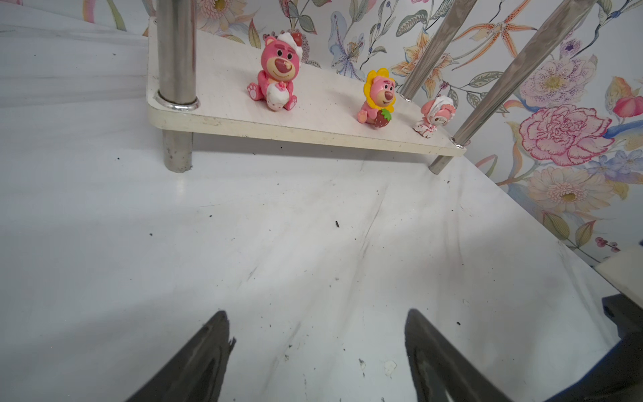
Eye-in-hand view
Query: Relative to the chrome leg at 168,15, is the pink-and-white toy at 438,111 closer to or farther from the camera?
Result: farther
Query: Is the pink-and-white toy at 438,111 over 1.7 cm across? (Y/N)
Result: Y
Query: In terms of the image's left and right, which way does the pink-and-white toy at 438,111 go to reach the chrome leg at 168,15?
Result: left
